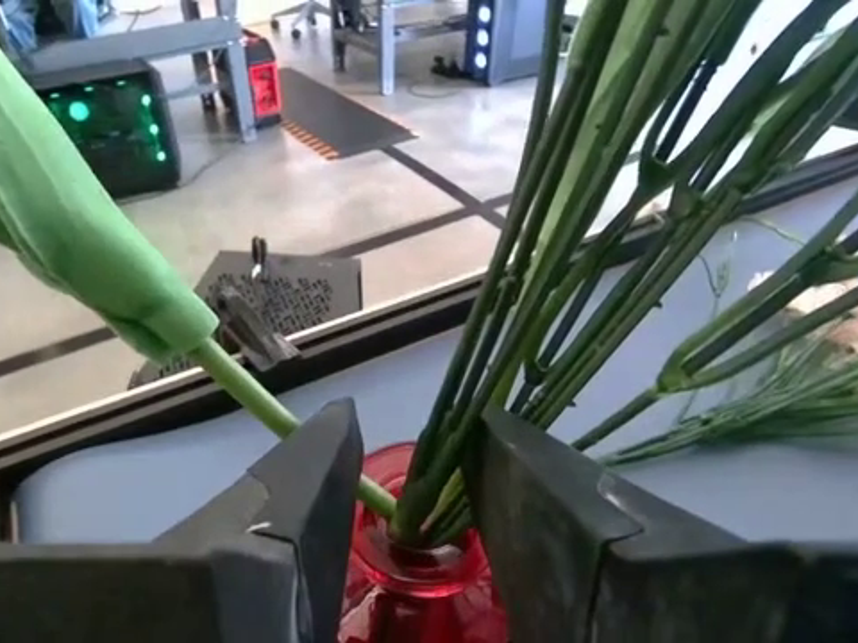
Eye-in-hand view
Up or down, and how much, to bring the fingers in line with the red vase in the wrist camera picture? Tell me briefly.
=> 1.1 inches down in the wrist view.
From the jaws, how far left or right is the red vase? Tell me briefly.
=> Just about 0.1 inches right.
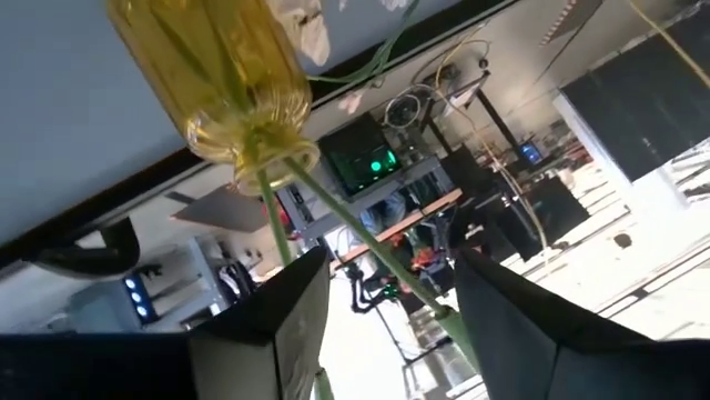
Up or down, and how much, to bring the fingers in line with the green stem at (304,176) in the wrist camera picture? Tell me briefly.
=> 0.6 inches up in the wrist view.
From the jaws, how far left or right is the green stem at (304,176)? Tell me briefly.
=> Just about 1.3 inches left.
